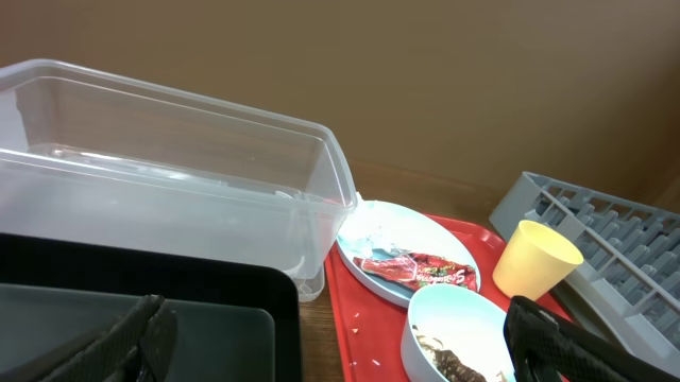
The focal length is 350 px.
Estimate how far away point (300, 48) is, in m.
0.54
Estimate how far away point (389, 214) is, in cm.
46.5
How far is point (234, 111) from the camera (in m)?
0.40
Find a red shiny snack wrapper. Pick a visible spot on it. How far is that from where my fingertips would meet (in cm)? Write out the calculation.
Where the fingertips would meet: at (337, 313), depth: about 9.5 cm
Red shiny snack wrapper: at (417, 270), depth: about 37.3 cm
Forward = object depth - fingertip depth = 37.3 - 9.5 = 27.8 cm
Right of the fingertips: about 8.3 cm
Down from the fingertips: about 5.1 cm
Straight-line distance = sqrt(forward^2 + right^2 + down^2) = sqrt(27.8^2 + 8.3^2 + 5.1^2) = 29.5 cm
